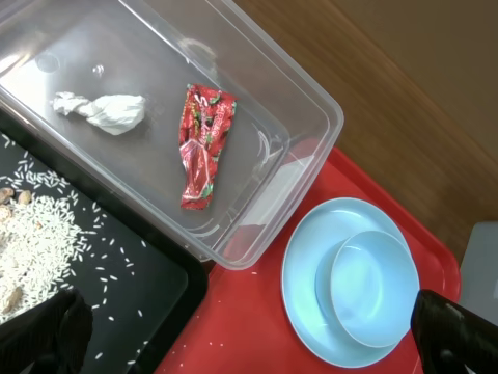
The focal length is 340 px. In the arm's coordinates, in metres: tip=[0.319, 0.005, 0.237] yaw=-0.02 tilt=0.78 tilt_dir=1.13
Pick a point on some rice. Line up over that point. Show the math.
Rice: pixel (24, 233)
Where the gripper would land: (152, 280)
Error right in the picture ≈ -0.109 m
Error up in the picture ≈ 0.039 m
Picture right, in the arm's axes = (cos(yaw), sin(yaw)) = (cos(-0.02), sin(-0.02)) = (1.000, -0.020)
Picture up, in the arm's axes = (-sin(yaw), cos(yaw)) = (0.020, 1.000)
Move = error right × picture right + error up × picture up = -0.109 × (1.000, -0.020) + 0.039 × (0.020, 1.000) = (-0.108, 0.041) m
New position = tip + move = (0.319, 0.005) + (-0.108, 0.041) = (0.211, 0.046) m
Length of the move = √((-0.108)² + 0.041²) = 0.116 m
Lined up before moving (within 0.02 m)? 0.116 ≥ 0.02, so no
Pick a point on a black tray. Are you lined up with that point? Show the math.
Black tray: pixel (163, 275)
Where the gripper would land: (152, 280)
Error right in the picture ≈ 0.010 m
Error up in the picture ≈ 0.004 m
Picture right, in the arm's axes = (cos(yaw), sin(yaw)) = (cos(-0.02), sin(-0.02)) = (1.000, -0.020)
Picture up, in the arm's axes = (-sin(yaw), cos(yaw)) = (0.020, 1.000)
Move = error right × picture right + error up × picture up = 0.010 × (1.000, -0.020) + 0.004 × (0.020, 1.000) = (0.010, 0.004) m
New position = tip + move = (0.319, 0.005) + (0.010, 0.004) = (0.329, 0.009) m
Length of the move = √(0.010² + 0.004²) = 0.011 m
Lined up (within 0.02 m)? 0.011 < 0.02, so yes
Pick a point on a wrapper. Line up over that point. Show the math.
Wrapper: pixel (201, 144)
Where the gripper would land: (152, 280)
Error right in the picture ≈ 0.037 m
Error up in the picture ≈ 0.135 m
Picture right, in the arm's axes = (cos(yaw), sin(yaw)) = (cos(-0.02), sin(-0.02)) = (1.000, -0.020)
Picture up, in the arm's axes = (-sin(yaw), cos(yaw)) = (0.020, 1.000)
Move = error right × picture right + error up × picture up = 0.037 × (1.000, -0.020) + 0.135 × (0.020, 1.000) = (0.040, 0.134) m
New position = tip + move = (0.319, 0.005) + (0.040, 0.134) = (0.359, 0.139) m
Length of the move = √(0.040² + 0.134²) = 0.140 m
Lined up before moving (within 0.02 m)? 0.140 ≥ 0.02, so no
